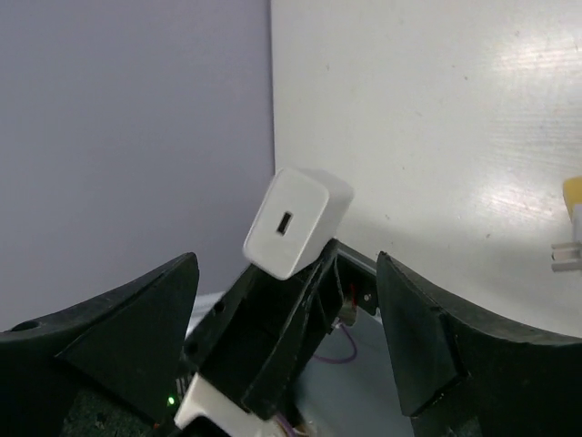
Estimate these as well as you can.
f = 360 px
Is it wrong to say the plug seen at (566, 254) isn't to the right of the white socket adapter seen at (306, 202)? yes
Flicking between left and right images of a stereo camera here, which would appear to jump less: the plug seen at (566, 254) or the white socket adapter seen at (306, 202)? the plug
Which way does the white socket adapter seen at (306, 202) slide in the picture if it's pulled away from the plug seen at (566, 254), right or left? left
